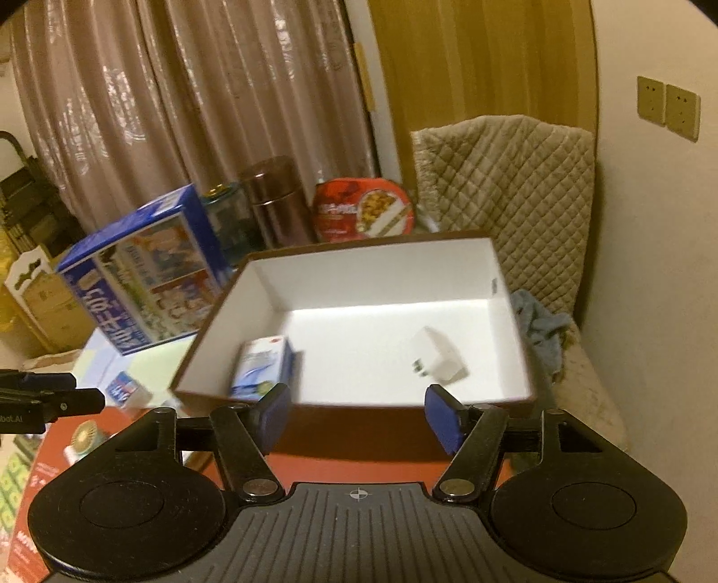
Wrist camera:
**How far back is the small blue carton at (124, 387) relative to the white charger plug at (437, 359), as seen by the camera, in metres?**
0.081 m, approximately.

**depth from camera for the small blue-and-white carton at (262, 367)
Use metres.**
Roughly 0.402 m from the viewpoint.

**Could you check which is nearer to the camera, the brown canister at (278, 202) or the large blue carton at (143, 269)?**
The large blue carton sits closer.

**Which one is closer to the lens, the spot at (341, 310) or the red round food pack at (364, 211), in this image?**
The spot at (341, 310).

